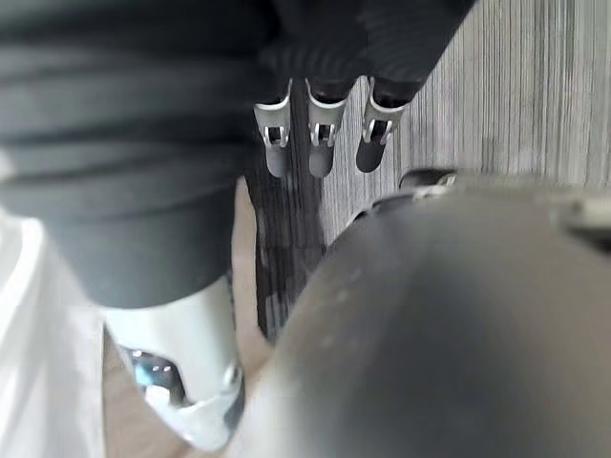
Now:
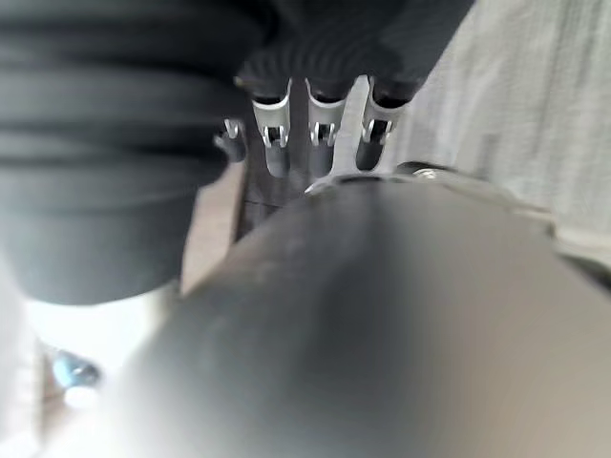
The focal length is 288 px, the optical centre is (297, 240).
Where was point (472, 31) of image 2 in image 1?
hidden
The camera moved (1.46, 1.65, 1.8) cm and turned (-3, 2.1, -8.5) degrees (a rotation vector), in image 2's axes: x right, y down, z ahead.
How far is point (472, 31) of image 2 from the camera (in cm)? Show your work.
In image 1: hidden, so can't triangulate
Depth by eye ≈ 59.4 cm
